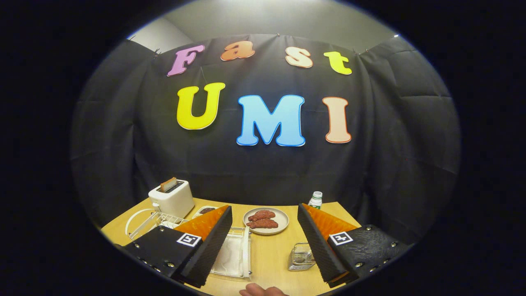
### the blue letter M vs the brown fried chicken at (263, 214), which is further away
The blue letter M.

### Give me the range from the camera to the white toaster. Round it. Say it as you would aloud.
Eighteen inches.

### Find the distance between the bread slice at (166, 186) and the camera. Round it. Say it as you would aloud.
Eighteen inches.

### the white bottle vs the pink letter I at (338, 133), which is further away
The pink letter I.

